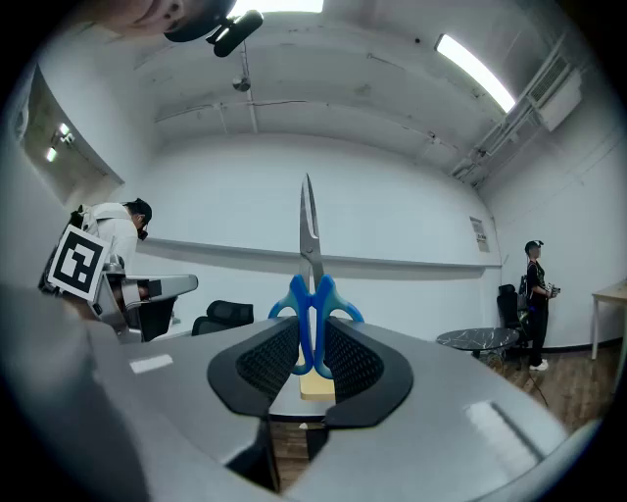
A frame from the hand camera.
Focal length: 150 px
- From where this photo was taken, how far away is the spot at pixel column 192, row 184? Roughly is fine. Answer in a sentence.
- That's 4 ft.
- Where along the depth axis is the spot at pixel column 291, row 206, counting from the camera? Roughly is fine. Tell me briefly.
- 4 ft.
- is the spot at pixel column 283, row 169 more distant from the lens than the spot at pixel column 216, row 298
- Yes
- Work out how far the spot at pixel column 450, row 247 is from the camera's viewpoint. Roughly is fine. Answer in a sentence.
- Its depth is about 4 ft.
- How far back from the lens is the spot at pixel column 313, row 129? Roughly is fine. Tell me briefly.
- 5 ft.
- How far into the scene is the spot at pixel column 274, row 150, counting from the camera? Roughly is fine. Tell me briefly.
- 5 ft from the camera.
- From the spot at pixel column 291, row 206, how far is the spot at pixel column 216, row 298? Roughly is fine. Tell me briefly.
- About 3 ft.
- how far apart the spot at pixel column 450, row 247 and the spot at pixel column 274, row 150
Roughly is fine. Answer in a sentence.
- The distance is about 8 ft.
